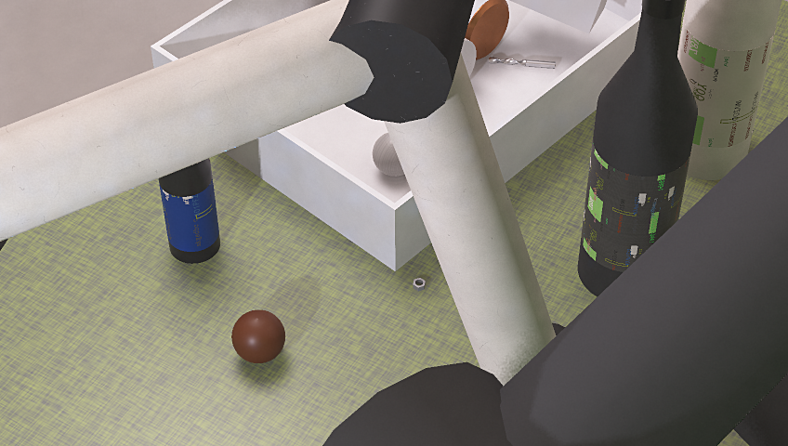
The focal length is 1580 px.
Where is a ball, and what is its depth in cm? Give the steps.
Location: (258, 336)
Endpoints: (231, 336), (284, 336)
Apparent size = 284 − 231 = 53 px
Actual size ≈ 4.2 cm
Depth = focal length × actual size / apparent size = 1580 × 4.2 / 53 = 125.2 cm
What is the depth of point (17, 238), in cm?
136.5
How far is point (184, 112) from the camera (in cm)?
79.0
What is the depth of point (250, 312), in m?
1.254
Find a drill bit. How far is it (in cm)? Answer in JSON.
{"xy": [524, 62], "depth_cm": 150.8}
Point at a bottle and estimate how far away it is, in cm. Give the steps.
Location: (637, 150)
Endpoints: (592, 142), (690, 154)
Apparent size = √((690 − 592)² + (154 − 142)²) = 99 px
Actual size ≈ 7.4 cm
Depth = focal length × actual size / apparent size = 1580 × 7.4 / 99 = 118.1 cm
